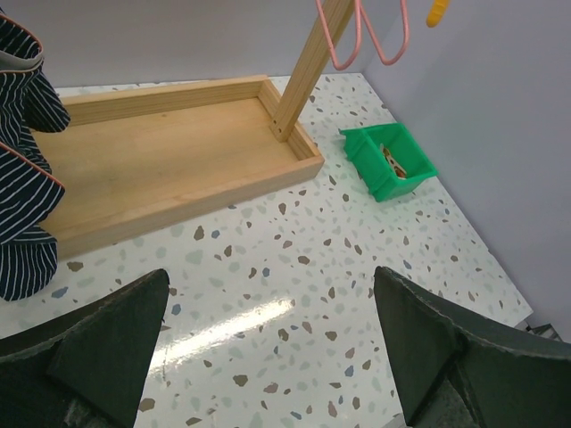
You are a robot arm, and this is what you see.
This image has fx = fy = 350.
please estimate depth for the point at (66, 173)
51.6 centimeters
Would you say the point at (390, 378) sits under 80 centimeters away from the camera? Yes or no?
yes
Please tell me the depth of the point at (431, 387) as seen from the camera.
9.3 centimeters
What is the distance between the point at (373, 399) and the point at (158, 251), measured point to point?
38.2 centimeters
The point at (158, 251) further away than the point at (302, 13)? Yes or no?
no
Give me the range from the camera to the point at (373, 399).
50.6 centimeters
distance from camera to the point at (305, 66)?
56.7 centimeters
